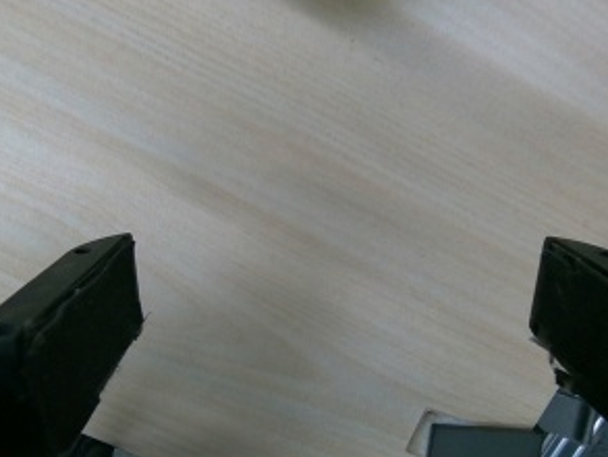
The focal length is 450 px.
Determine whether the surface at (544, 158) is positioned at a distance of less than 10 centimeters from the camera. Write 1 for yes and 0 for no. 0
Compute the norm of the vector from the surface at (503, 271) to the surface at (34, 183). About 173 millimeters
